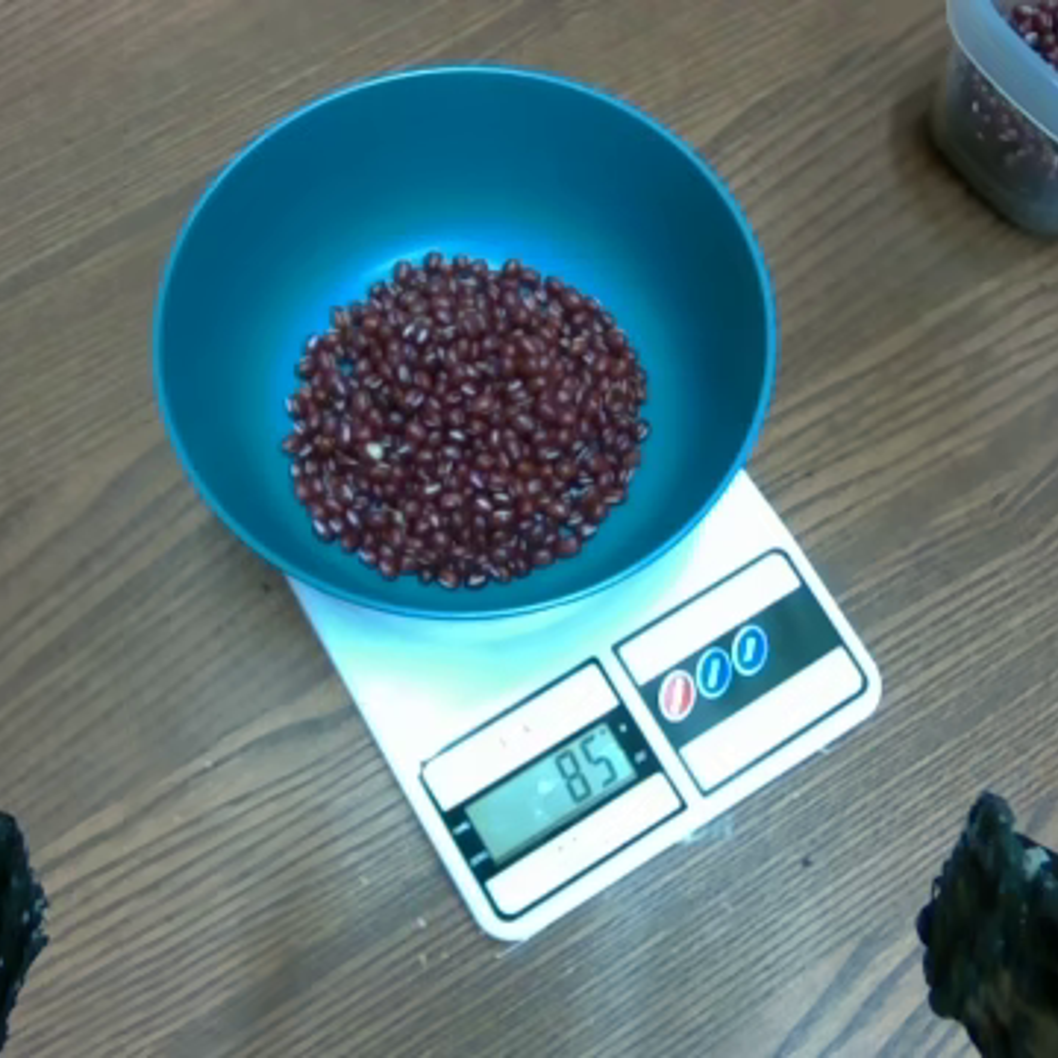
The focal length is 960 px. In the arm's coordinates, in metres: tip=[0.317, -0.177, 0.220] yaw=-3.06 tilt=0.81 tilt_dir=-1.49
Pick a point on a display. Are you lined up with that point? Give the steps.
Display: pixel (521, 809)
Spot straight below the gripper: (499, 878)
Error right in the image ≈ 0.008 m
Error up in the image ≈ 0.020 m
Image right, in the arm's axes = (cos(yaw), sin(yaw)) = (cos(-3.06), sin(-3.06)) = (-0.997, -0.082)
Image up, in the arm's axes = (-sin(yaw), cos(yaw)) = (0.082, -0.997)
Move = error right × image right + error up × image up = 0.008 × (-0.997, -0.082) + 0.020 × (0.082, -0.997) = (-0.006, -0.021) m
Goal = tip + move = (0.317, -0.177) + (-0.006, -0.021) = (0.311, -0.198) m
Distance to move = √((-0.006)² + (-0.021)²) = 0.022 m
Lined up (within 0.02 m)? 0.022 ≥ 0.02, so no
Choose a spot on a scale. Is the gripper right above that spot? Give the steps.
Scale: pixel (580, 724)
Spot straight below the gripper: (499, 878)
Error right in the image ≈ 0.026 m
Error up in the image ≈ 0.047 m
Image right, in the arm's axes = (cos(yaw), sin(yaw)) = (cos(-3.06), sin(-3.06)) = (-0.997, -0.082)
Image up, in the arm's axes = (-sin(yaw), cos(yaw)) = (0.082, -0.997)
Move = error right × image right + error up × image up = 0.026 × (-0.997, -0.082) + 0.047 × (0.082, -0.997) = (-0.022, -0.049) m
Goal = tip + move = (0.317, -0.177) + (-0.022, -0.049) = (0.295, -0.226) m
Distance to move = √((-0.022)² + (-0.049)²) = 0.054 m
Lined up (within 0.02 m)? 0.054 ≥ 0.02, so no
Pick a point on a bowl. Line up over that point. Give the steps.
Bowl: pixel (489, 163)
Spot straight below the gripper: (499, 878)
Error right in the image ≈ -0.004 m
Error up in the image ≈ 0.219 m
Image right, in the arm's axes = (cos(yaw), sin(yaw)) = (cos(-3.06), sin(-3.06)) = (-0.997, -0.082)
Image up, in the arm's axes = (-sin(yaw), cos(yaw)) = (0.082, -0.997)
Move = error right × image right + error up × image up = -0.004 × (-0.997, -0.082) + 0.219 × (0.082, -0.997) = (0.022, -0.218) m
Goal = tip + move = (0.317, -0.177) + (0.022, -0.218) = (0.339, -0.395) m
Distance to move = √(0.022² + (-0.218)²) = 0.219 m
Lined up to begin with (within 0.02 m)? 0.219 ≥ 0.02, so no
